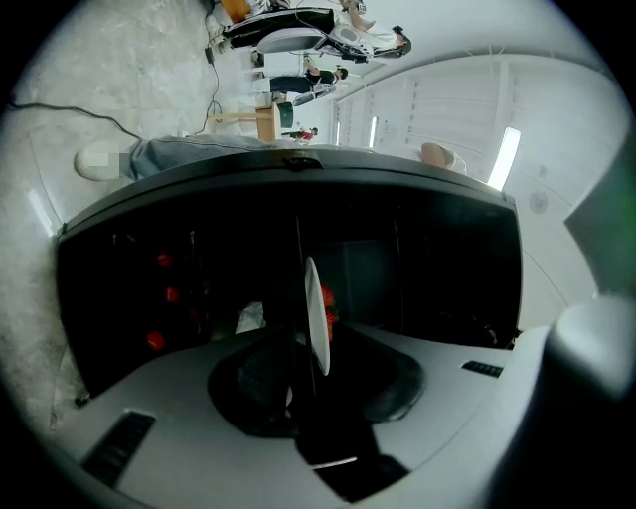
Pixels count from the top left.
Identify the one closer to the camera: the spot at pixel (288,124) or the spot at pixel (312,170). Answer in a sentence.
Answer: Measured from the camera, the closer of the spot at pixel (288,124) and the spot at pixel (312,170) is the spot at pixel (312,170).
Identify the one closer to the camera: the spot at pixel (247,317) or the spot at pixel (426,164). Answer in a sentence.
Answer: Measured from the camera, the closer of the spot at pixel (247,317) and the spot at pixel (426,164) is the spot at pixel (426,164).
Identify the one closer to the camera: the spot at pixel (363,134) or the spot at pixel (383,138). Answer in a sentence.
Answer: Measured from the camera, the closer of the spot at pixel (363,134) and the spot at pixel (383,138) is the spot at pixel (383,138).
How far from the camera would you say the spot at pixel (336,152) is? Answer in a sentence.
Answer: Along the camera's viewing axis, the spot at pixel (336,152) is 0.111 metres out.
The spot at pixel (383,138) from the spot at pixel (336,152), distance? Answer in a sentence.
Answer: From the spot at pixel (383,138) to the spot at pixel (336,152) it is 4.315 metres.
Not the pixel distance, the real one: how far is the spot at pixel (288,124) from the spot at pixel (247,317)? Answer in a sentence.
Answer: Between the spot at pixel (288,124) and the spot at pixel (247,317), the distance is 4.457 metres.
